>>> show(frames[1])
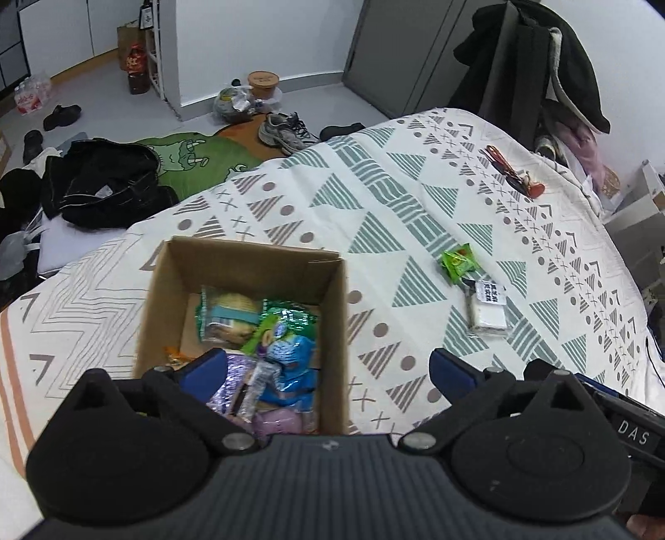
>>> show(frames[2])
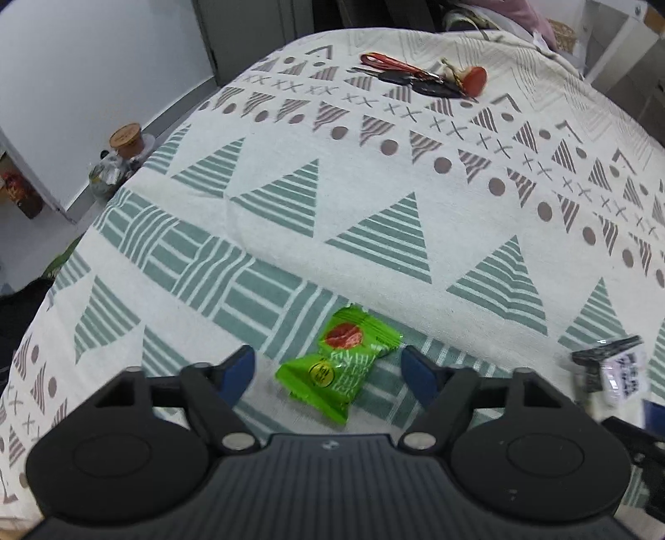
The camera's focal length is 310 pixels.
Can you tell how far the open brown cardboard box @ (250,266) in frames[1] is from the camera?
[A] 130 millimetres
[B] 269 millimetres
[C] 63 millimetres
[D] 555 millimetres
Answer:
[B] 269 millimetres
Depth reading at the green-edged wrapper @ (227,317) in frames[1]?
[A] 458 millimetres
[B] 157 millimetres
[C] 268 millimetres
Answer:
[C] 268 millimetres
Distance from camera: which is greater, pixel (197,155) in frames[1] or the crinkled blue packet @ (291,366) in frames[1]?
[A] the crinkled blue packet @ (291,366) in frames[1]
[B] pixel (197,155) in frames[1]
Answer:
[B] pixel (197,155) in frames[1]
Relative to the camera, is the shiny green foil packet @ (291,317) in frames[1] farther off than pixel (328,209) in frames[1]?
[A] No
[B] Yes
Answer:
[A] No
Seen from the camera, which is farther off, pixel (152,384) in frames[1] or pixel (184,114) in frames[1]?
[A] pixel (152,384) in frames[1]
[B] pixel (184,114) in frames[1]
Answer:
[B] pixel (184,114) in frames[1]
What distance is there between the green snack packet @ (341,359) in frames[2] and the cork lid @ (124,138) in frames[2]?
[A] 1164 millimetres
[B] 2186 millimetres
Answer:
[A] 1164 millimetres
